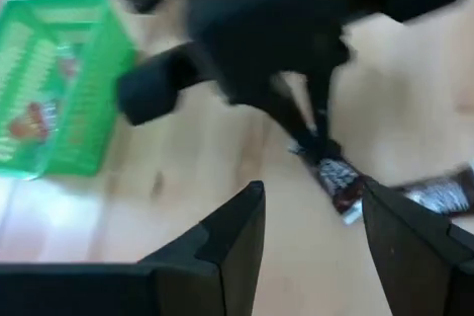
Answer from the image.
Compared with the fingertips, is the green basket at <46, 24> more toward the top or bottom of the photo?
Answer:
The green basket at <46, 24> is closer to the top edge than the fingertips.
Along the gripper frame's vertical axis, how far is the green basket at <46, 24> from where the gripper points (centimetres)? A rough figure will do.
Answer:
You'd move 5 cm up.
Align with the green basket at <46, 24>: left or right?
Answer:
Left, judging by the image.
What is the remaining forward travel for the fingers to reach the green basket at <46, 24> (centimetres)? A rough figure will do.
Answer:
21 cm ahead.
